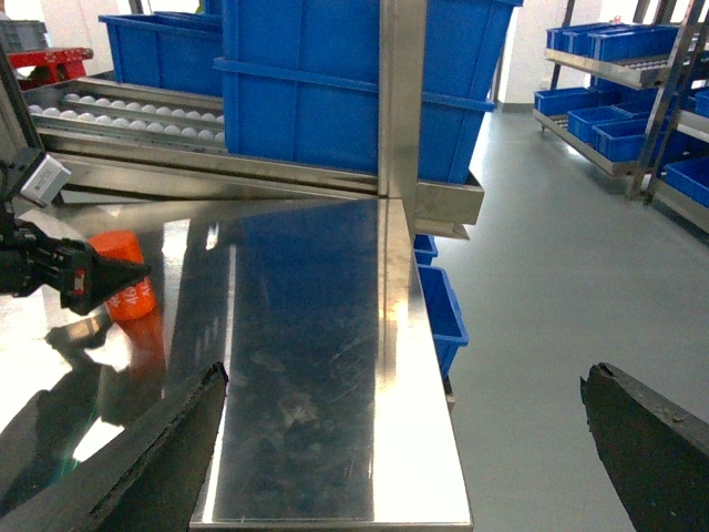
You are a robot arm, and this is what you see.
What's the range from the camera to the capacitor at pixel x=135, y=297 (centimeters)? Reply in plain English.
The camera is separated from the capacitor at pixel x=135, y=297 by 45.4 centimetres.

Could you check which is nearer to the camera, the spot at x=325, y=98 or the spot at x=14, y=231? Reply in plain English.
Between the spot at x=325, y=98 and the spot at x=14, y=231, the one that comes first in depth is the spot at x=14, y=231.

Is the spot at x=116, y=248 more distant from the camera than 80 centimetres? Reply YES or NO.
NO

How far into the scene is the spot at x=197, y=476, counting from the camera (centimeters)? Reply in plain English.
Seen from the camera, the spot at x=197, y=476 lies at a depth of 8.9 centimetres.

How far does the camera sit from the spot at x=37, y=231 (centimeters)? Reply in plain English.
Looking through the camera, the spot at x=37, y=231 is about 38.3 centimetres away.

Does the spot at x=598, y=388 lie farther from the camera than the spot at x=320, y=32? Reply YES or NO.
NO

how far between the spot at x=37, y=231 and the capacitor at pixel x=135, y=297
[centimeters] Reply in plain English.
The estimated distance from the capacitor at pixel x=135, y=297 to the spot at x=37, y=231 is 10.7 centimetres.

